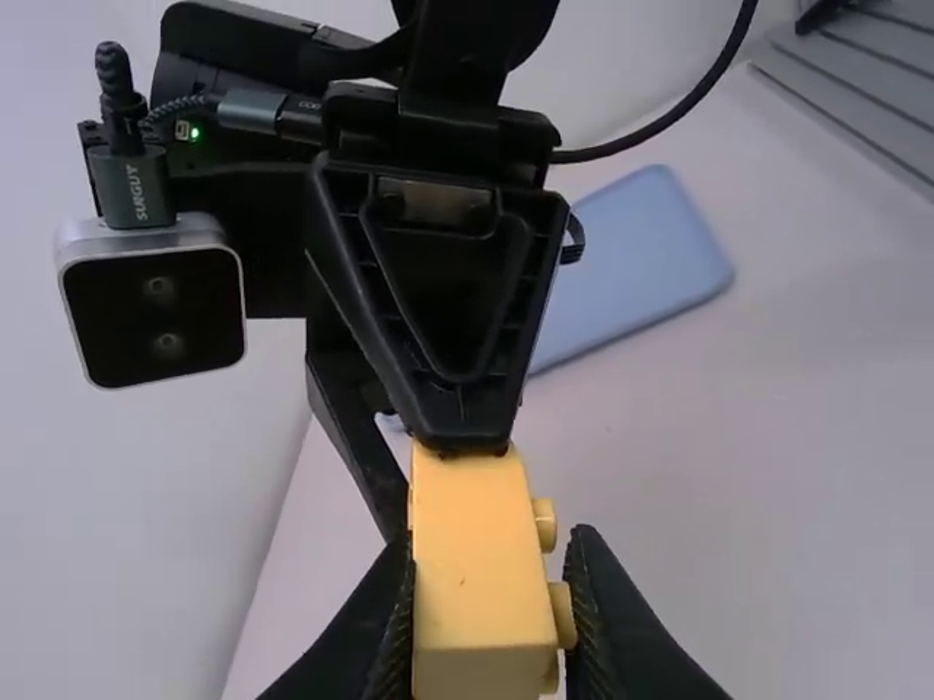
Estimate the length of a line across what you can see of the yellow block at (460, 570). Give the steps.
Physical span ≈ 1.9 cm
Endpoints: (414, 572), (544, 569)
Span in the image = √((544 − 414)² + (572 − 569)²) = 130 px
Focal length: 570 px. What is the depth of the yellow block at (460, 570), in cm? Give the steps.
Depth = focal length × physical span / span in the image = 570 × 1.9 / 130 = 8.3 cm
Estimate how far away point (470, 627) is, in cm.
7.4
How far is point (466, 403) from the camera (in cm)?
10.1
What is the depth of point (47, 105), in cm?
55.8
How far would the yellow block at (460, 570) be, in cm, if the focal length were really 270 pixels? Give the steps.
Depth = focal length × physical span / span in the image = 270 × 1.9 / 130 = 3.9 cm
